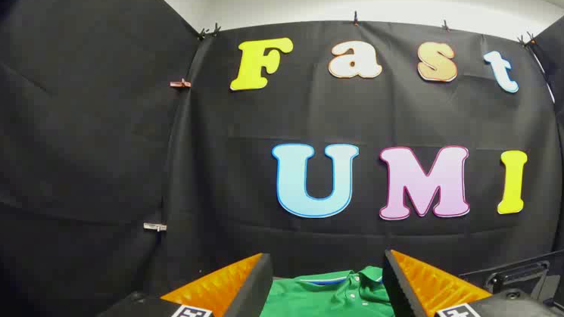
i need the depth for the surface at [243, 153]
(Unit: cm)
106.4 centimeters.

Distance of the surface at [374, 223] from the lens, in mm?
881 millimeters.

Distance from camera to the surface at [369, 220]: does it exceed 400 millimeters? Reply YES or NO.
YES.

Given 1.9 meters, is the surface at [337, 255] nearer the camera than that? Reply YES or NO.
YES.

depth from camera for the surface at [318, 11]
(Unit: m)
1.305 meters.

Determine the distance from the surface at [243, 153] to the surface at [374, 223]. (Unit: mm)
633 millimeters.

